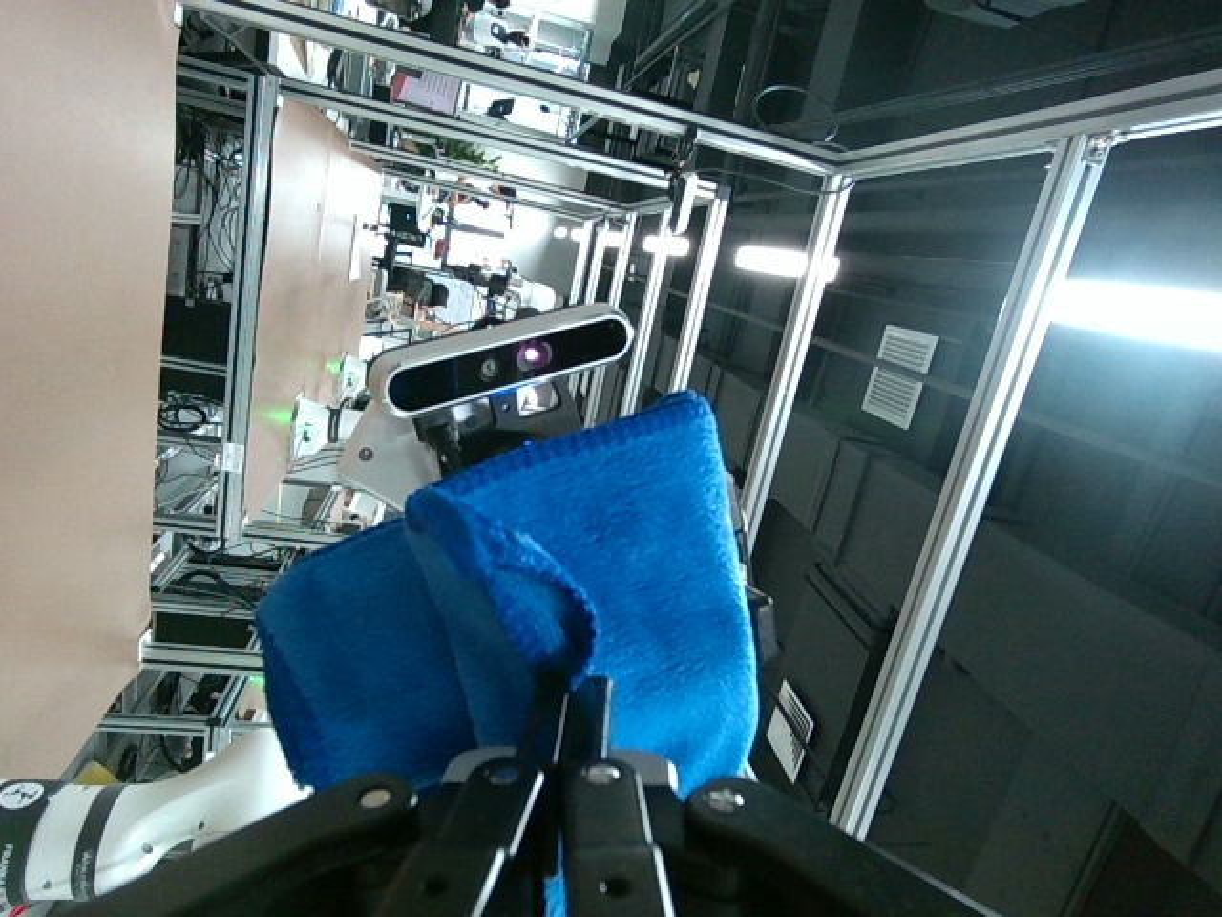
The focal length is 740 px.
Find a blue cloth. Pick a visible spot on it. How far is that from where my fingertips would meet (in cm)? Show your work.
Where the fingertips would meet: at (570, 746), depth ≈ 16.4 cm
Blue cloth: at (579, 554), depth ≈ 16.9 cm
Ahead = object depth - fingertip depth = 16.9 - 16.4 = 0.5 cm
Right of the fingertips ≈ 0.2 cm
Down from the fingertips ≈ -4.2 cm
Distance = √(ahead² + right² + down²) = √(0.5² + 0.2² + (-4.2)²) = 4.2 cm
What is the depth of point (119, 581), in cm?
121.4
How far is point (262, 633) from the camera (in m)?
0.17
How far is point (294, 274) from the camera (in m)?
2.08
